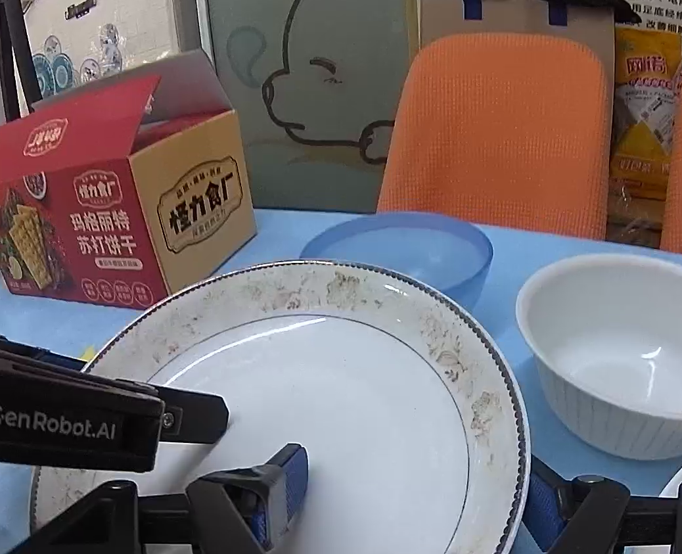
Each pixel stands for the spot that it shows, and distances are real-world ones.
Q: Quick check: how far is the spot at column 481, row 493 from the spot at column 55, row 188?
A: 32.1 cm
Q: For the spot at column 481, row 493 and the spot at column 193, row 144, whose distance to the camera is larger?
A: The spot at column 193, row 144
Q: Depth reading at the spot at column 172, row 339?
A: 17.9 cm
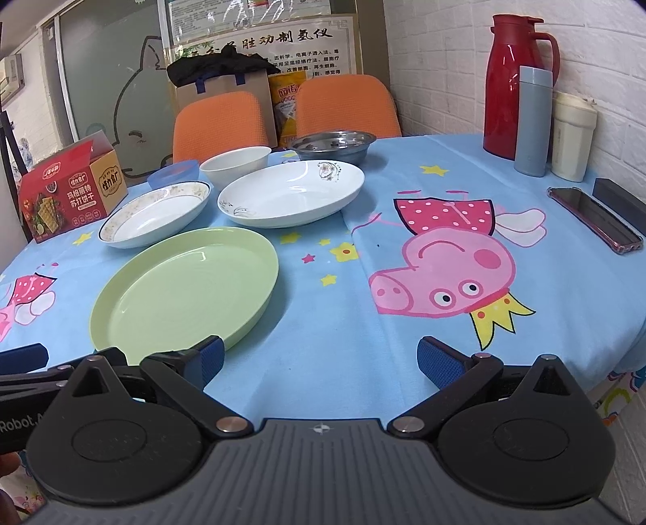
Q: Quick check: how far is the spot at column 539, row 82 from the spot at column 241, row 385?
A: 52.4 cm
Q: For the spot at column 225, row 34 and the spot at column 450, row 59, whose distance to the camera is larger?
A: The spot at column 225, row 34
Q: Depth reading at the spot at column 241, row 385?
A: 16.8 cm
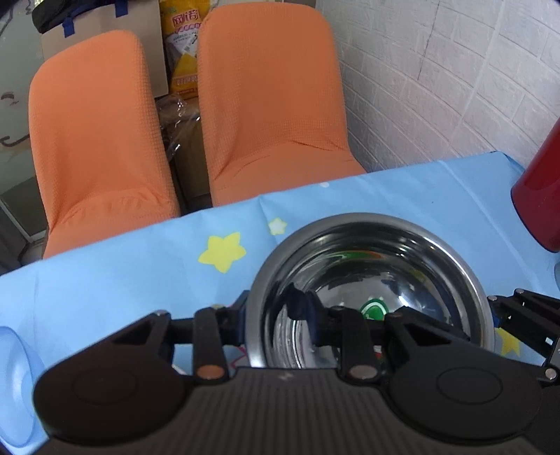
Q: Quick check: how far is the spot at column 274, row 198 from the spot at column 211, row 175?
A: 40.6 cm
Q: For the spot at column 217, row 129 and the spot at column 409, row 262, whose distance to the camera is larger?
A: The spot at column 217, row 129
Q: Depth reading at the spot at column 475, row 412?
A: 3.6 cm
